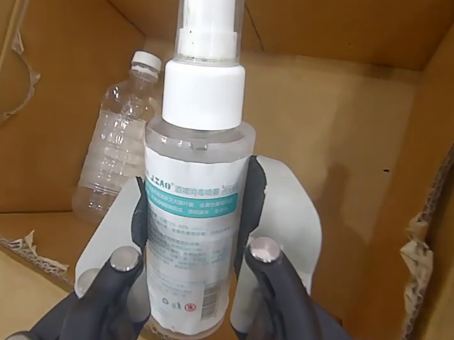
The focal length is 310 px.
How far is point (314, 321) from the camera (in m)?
0.070
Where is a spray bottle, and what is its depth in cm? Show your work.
Pixel: (199, 145)
Endpoints: (144, 138), (250, 155)
Apparent size = √((250 − 144)² + (155 − 138)²) = 107 px
Actual size ≈ 3.7 cm
Distance = focal length × actual size / apparent size = 310 × 3.7 / 107 = 10.7 cm
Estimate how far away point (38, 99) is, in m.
0.259
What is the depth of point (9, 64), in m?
0.230
